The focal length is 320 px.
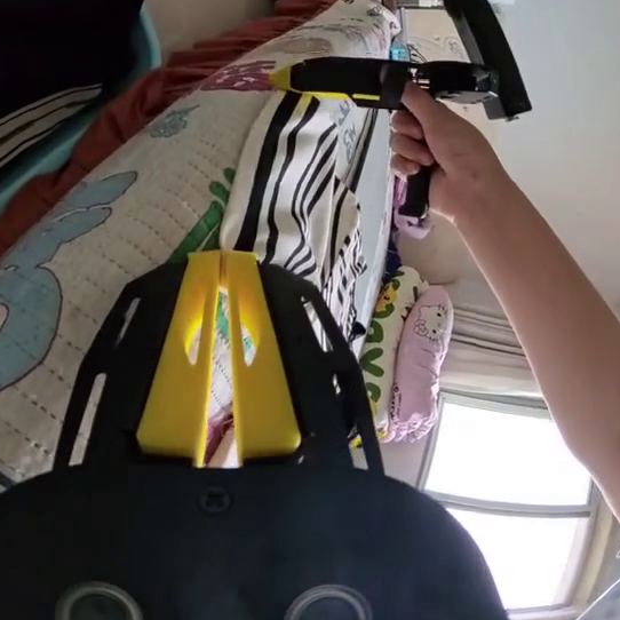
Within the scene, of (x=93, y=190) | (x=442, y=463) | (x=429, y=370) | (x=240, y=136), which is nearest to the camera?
(x=93, y=190)

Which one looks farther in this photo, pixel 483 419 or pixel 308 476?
pixel 483 419

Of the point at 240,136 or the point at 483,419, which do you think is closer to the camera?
the point at 240,136

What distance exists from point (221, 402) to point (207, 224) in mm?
98

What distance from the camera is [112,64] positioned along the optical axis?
0.671ft

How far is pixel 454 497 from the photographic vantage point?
1.867m

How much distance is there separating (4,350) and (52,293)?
0.032 m

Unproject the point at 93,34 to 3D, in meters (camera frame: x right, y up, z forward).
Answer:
(-0.171, 0.230, 0.159)

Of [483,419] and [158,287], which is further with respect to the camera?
[483,419]

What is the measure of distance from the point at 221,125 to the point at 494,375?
227.1cm

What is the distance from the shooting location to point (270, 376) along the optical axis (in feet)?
0.263

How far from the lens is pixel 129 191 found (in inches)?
5.66

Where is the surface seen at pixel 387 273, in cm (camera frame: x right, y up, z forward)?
(45.1, 19.6, 186.4)

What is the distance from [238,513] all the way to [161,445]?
0.077 feet

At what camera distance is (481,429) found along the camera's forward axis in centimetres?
213.0

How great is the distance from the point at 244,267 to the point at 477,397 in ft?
8.154

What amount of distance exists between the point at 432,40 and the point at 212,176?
1707 mm

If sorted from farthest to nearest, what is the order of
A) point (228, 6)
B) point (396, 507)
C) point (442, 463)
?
point (442, 463) > point (228, 6) > point (396, 507)

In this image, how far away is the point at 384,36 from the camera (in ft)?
2.601

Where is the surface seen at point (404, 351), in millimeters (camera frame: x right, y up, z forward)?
(472, -213, 1608)

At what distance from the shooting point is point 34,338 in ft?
0.306

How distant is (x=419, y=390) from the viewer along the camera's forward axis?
147.8 cm

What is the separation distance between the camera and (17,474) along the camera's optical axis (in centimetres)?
7.7
